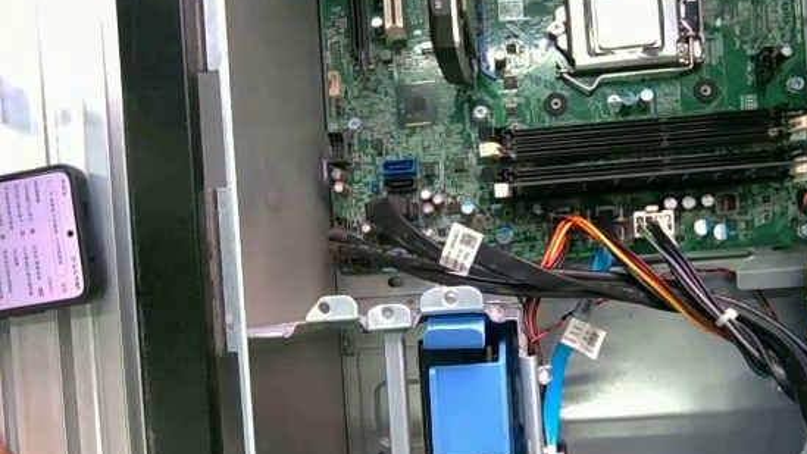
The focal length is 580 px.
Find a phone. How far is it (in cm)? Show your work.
Pixel: (47, 272)
Endpoints: (34, 169), (50, 307)
Size in pixels = sqrt((50 - 34)^2 + (307 - 169)^2) = 139 px
True size ≈ 8.0 cm
Depth = focal length * true size / size in pixels = 580 * 8.0 / 139 = 33.4 cm
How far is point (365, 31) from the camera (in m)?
0.303
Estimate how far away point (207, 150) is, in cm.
15.5
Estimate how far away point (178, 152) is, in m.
0.150
